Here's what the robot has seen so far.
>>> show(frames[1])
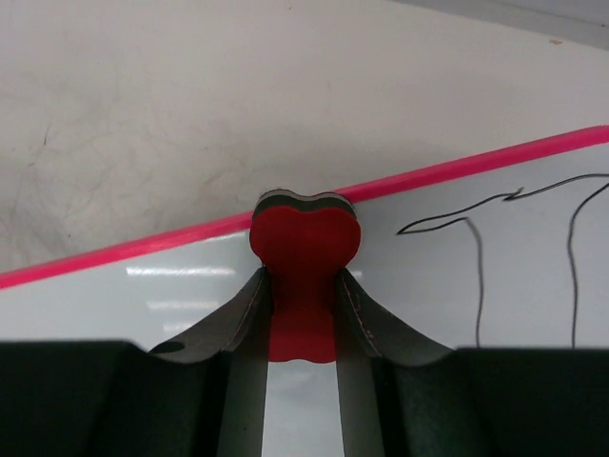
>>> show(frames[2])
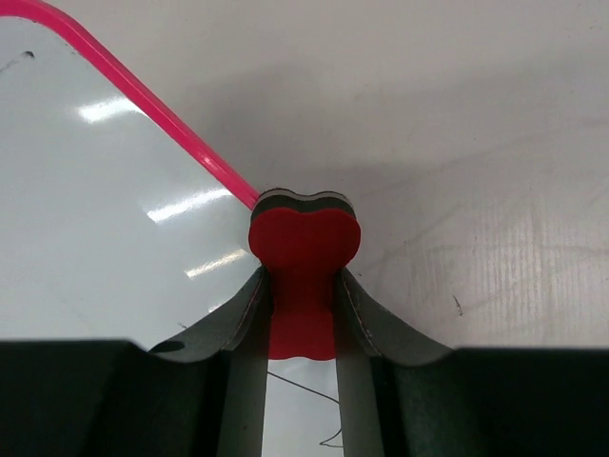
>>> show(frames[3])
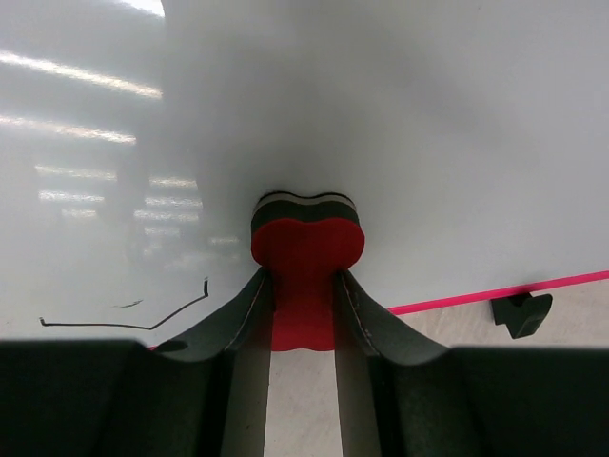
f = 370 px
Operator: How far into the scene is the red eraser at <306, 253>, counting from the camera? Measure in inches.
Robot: The depth of the red eraser at <306, 253> is 5.3 inches.
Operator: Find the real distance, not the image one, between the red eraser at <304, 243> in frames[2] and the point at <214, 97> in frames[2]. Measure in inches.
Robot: Going straight from the red eraser at <304, 243> in frames[2] to the point at <214, 97> in frames[2] covers 7.9 inches.
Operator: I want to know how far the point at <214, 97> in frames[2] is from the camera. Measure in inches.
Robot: Looking through the camera, the point at <214, 97> in frames[2] is about 11.2 inches away.
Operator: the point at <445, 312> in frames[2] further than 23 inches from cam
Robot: No.
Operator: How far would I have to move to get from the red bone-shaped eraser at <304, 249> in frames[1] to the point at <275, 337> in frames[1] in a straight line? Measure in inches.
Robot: The distance separating the red bone-shaped eraser at <304, 249> in frames[1] and the point at <275, 337> in frames[1] is roughly 1.7 inches.
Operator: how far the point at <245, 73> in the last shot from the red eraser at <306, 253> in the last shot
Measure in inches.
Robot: The point at <245, 73> in the last shot and the red eraser at <306, 253> in the last shot are 2.5 inches apart.
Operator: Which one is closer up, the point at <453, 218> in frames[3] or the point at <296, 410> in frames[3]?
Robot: Depth-wise, of the point at <453, 218> in frames[3] and the point at <296, 410> in frames[3], the nearer is the point at <453, 218> in frames[3].
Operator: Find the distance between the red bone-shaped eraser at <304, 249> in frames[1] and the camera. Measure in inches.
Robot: The distance between the lens and the red bone-shaped eraser at <304, 249> in frames[1] is 5.2 inches.
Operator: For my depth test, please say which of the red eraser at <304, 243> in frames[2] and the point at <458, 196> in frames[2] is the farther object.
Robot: Looking at the red eraser at <304, 243> in frames[2] and the point at <458, 196> in frames[2], the one further back is the point at <458, 196> in frames[2].
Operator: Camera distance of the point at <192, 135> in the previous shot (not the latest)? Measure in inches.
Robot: By my estimate, the point at <192, 135> in the previous shot (not the latest) is 4.9 inches from the camera.
